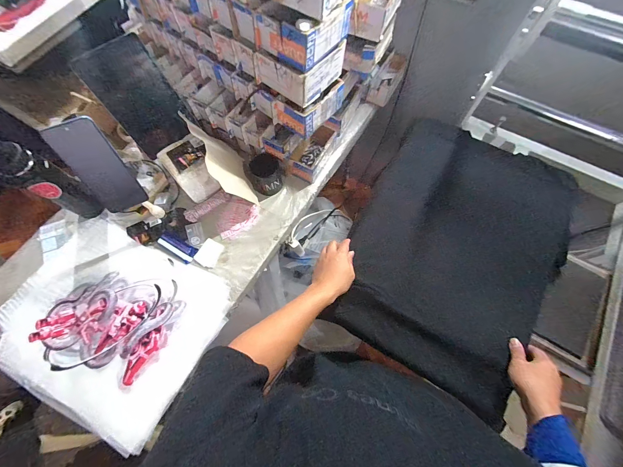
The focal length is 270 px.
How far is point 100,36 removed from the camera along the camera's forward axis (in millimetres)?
1093

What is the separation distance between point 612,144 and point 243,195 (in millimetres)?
980

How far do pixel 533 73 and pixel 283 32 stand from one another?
67.4 centimetres

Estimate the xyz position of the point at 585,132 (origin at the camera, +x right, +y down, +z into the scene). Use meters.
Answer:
(0.724, -0.267, 0.708)

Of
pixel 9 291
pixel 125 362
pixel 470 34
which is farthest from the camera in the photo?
pixel 470 34

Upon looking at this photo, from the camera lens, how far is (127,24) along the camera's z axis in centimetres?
113.6

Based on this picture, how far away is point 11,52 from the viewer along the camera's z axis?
924mm

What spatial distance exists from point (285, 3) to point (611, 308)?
37.30 inches

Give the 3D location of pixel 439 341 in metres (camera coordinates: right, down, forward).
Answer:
(0.265, 0.224, 0.553)

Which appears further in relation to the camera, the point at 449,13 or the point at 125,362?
the point at 449,13

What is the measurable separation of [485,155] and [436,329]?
487 millimetres

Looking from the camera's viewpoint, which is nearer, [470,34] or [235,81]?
[235,81]

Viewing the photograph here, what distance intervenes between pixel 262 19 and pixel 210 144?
0.945ft

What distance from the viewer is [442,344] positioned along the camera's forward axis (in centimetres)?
55.1

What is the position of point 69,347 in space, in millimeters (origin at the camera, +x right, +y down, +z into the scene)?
(-616, 291, 681)

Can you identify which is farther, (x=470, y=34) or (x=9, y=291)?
(x=470, y=34)

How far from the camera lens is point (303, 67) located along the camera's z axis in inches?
21.71

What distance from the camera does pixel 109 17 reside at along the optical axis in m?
1.088

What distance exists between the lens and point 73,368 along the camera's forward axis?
663 mm

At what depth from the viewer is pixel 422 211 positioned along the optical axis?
2.291 ft

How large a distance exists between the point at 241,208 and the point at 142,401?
53.9 centimetres

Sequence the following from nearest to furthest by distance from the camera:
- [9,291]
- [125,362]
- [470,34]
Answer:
[125,362], [9,291], [470,34]

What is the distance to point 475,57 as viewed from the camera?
84.7cm
